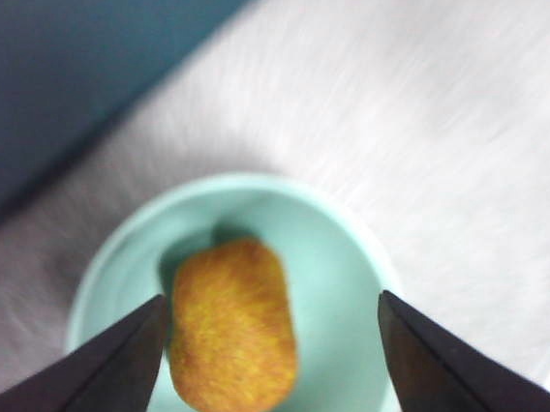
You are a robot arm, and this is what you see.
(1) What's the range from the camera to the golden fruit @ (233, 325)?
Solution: Its depth is about 163 millimetres.
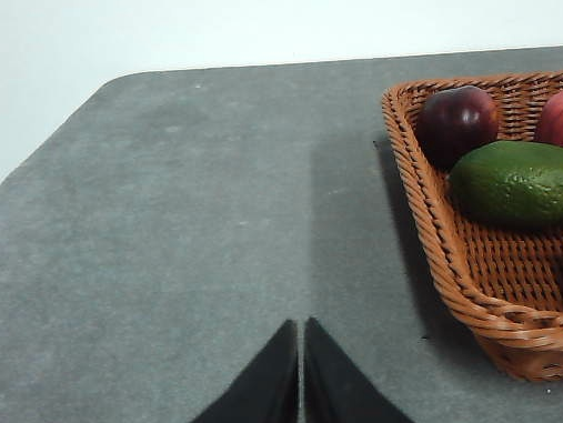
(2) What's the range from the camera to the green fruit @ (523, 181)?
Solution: Its depth is about 294 millimetres.
